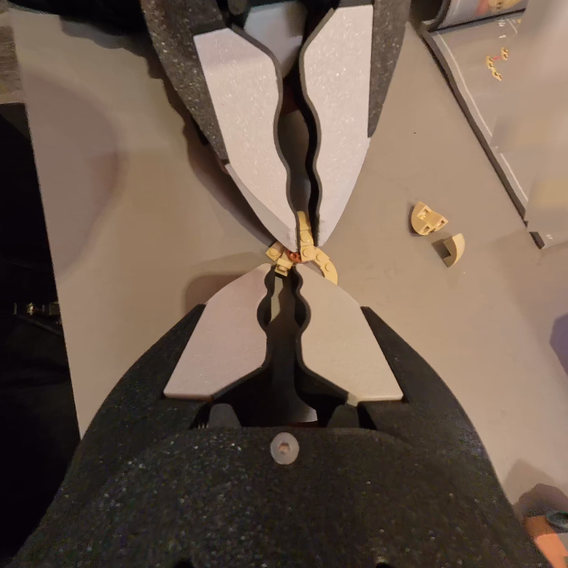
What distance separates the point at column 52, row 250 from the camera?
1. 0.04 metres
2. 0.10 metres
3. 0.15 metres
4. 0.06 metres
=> 3
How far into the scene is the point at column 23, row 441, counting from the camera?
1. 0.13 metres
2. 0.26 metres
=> 1
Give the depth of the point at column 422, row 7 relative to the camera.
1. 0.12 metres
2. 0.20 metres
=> 2
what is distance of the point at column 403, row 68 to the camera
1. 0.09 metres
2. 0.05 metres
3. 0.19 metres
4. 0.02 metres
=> 3
